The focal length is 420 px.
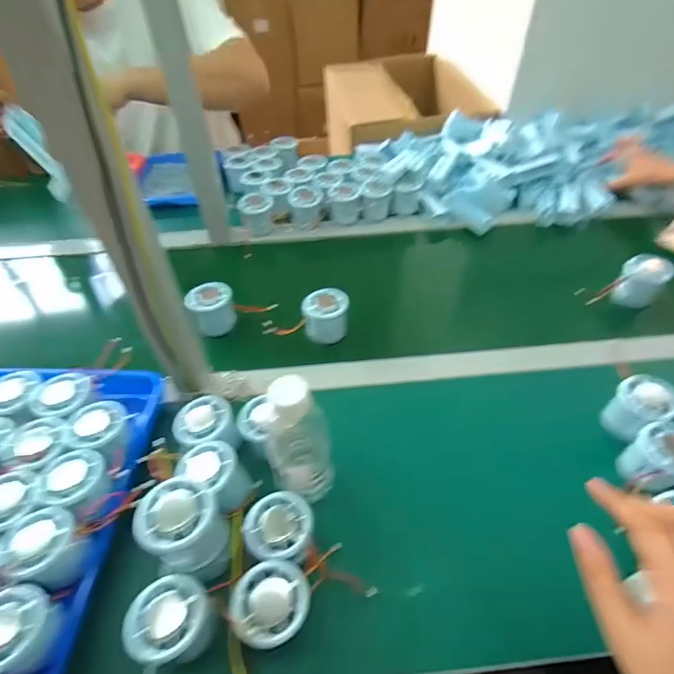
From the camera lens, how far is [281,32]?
7.349ft

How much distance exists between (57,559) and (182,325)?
0.786 ft

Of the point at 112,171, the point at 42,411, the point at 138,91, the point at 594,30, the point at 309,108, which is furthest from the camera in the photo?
the point at 309,108

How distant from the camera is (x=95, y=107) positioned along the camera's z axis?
0.290 m

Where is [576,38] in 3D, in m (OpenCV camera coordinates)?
(0.824, -1.026, 1.443)

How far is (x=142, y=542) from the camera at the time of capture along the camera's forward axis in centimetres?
31.4

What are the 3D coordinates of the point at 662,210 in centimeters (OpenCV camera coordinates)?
(64.8, -25.1, 83.5)

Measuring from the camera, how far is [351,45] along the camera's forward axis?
233.9cm

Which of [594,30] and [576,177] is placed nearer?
[576,177]

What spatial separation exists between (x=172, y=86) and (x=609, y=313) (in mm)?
873

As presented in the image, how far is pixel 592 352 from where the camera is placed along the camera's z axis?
0.529 meters

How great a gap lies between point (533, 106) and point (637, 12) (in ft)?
1.255

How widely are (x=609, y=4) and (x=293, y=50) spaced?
1.557 m

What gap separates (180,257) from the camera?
851mm

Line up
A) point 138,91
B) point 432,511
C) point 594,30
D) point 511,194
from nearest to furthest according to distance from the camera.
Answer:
point 432,511 < point 138,91 < point 511,194 < point 594,30

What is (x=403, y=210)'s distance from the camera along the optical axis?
0.824 metres

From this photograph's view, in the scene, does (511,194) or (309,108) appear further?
(309,108)

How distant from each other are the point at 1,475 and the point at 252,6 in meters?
2.500

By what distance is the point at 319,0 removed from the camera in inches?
85.62

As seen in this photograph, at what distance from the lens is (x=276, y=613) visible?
1.080 feet

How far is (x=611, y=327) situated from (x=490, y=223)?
1.105 ft

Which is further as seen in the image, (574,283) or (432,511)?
(574,283)

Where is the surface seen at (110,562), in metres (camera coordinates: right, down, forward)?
(-0.207, 0.206, 0.384)
